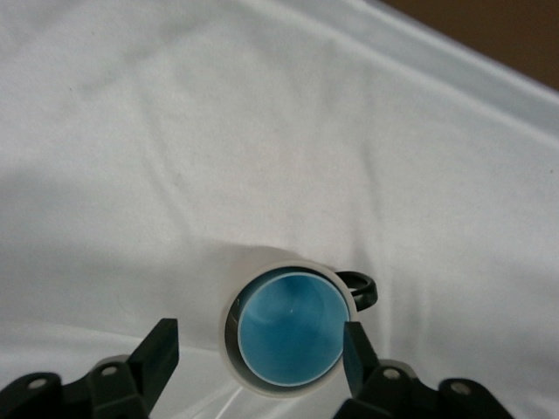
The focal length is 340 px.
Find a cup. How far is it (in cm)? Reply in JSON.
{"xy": [288, 307], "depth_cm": 26.3}
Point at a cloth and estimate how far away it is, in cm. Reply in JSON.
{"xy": [179, 135], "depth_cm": 27.3}
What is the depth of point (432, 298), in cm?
33.2
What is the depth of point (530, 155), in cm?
34.7
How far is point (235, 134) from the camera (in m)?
0.283
